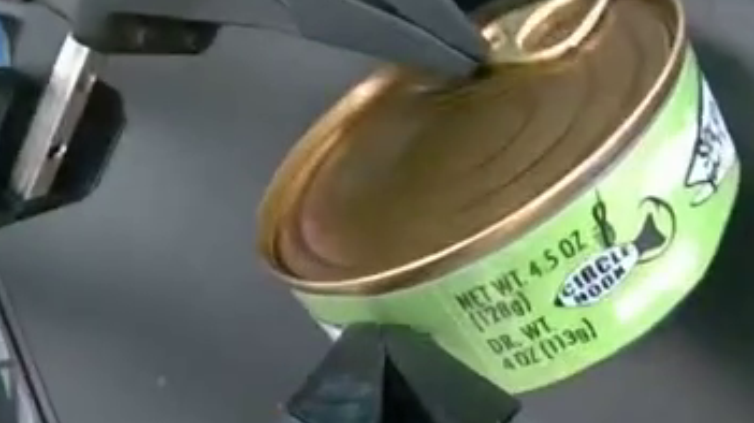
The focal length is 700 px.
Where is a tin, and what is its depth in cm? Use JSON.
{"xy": [495, 209], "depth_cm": 11.2}
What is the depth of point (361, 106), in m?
0.165
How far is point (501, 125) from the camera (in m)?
0.130
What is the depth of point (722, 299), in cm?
14.6
